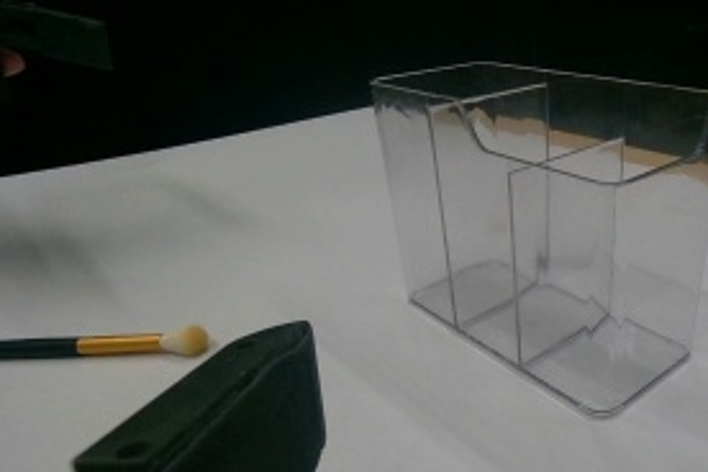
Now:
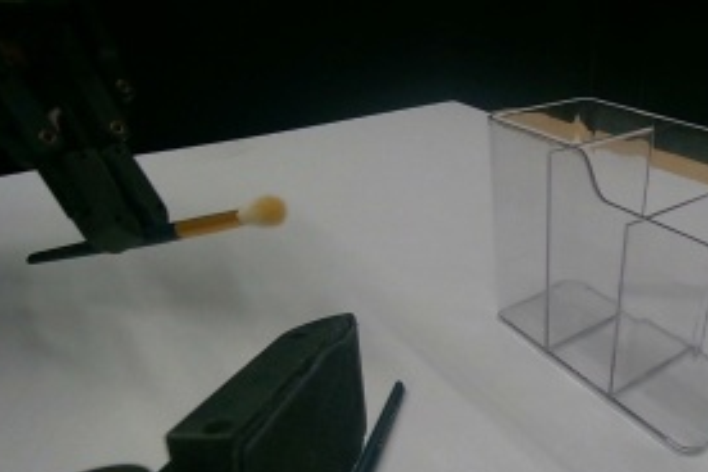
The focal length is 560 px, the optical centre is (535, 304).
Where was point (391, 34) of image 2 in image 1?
[322, 49]
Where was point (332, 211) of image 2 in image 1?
[243, 214]
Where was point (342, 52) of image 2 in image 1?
[272, 69]
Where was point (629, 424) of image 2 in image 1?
[542, 395]
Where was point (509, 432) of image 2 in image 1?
[411, 414]
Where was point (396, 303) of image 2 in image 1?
[302, 297]
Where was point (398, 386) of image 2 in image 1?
hidden
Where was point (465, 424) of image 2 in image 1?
[364, 410]
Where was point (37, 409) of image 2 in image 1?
out of view
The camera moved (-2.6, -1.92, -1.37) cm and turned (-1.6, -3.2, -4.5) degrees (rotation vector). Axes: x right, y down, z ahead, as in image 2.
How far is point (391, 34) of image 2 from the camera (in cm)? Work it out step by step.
In image 1: (322, 49)
Lens distortion: small
Corrected for the turn = (322, 49) rotated by (1.6, 3.2, 4.5) degrees = (375, 20)
Shift in x = 375 − 391 = -16 px
Pixels from centre = 375 − 535 = -160 px
Depth = (focal length × move right − pixels from centre × move ahead) ÷ shift = (560 × (-2.6) − (-160) × (-1.37)) ÷ (-16) = (-1456 − 219.2) ÷ (-16) = -1675.2 ÷ (-16) = 104.7 cm
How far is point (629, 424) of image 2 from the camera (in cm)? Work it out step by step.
In image 1: (542, 395)
Lens distortion: small
Corrected for the turn = (542, 395) rotated by (1.6, 3.2, 4.5) degrees = (567, 381)
Shift in x = 567 − 629 = -62 px
Pixels from centre = 567 − 535 = 32 px
Depth = (focal length × move right − pixels from centre × move ahead) ÷ shift = (560 × (-2.6) − 32 × (-1.37)) ÷ (-62) = (-1456 − (-43.84)) ÷ (-62) = -1412.16 ÷ (-62) = 22.8 cm
